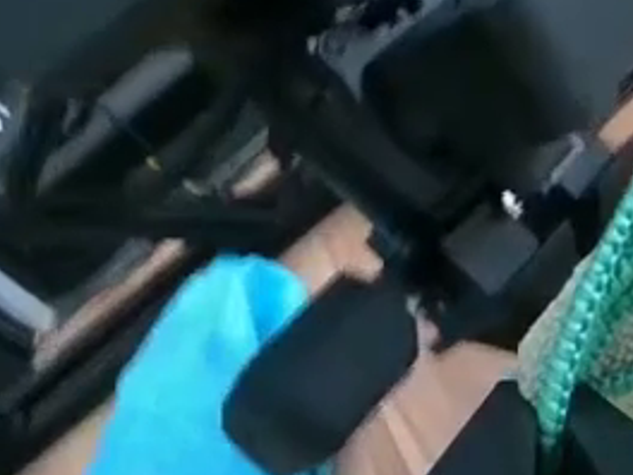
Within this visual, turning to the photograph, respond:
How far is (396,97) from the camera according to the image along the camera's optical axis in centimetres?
18.3

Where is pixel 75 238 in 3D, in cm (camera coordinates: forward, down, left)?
(47.3, 0.2, 13.2)

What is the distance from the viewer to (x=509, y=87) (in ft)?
0.517

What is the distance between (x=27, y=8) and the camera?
13.9 centimetres

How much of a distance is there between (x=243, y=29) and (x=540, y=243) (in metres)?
0.087

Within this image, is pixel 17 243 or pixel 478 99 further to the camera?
pixel 17 243

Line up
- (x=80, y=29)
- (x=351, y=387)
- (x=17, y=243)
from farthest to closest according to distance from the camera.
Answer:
(x=17, y=243)
(x=351, y=387)
(x=80, y=29)

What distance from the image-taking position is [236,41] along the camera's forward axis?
195mm

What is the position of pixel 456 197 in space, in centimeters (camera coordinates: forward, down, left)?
(19.1, -1.0, -3.5)

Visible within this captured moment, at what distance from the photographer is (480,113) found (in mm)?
168

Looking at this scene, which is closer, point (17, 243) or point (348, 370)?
point (348, 370)

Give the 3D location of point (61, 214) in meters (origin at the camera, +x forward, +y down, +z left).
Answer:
(0.466, -0.012, 0.137)

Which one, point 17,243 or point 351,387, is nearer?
point 351,387

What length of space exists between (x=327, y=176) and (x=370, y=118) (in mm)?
25

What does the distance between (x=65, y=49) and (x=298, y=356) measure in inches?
2.84

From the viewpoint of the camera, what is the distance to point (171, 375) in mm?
375

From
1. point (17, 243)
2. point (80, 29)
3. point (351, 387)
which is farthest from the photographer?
point (17, 243)

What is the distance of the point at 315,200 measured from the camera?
480 mm

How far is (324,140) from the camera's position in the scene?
0.663 feet

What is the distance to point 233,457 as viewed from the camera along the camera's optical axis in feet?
0.991

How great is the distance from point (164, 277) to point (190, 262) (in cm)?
2.5

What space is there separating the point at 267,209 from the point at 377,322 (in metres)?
0.321

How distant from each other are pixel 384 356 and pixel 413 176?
0.049m
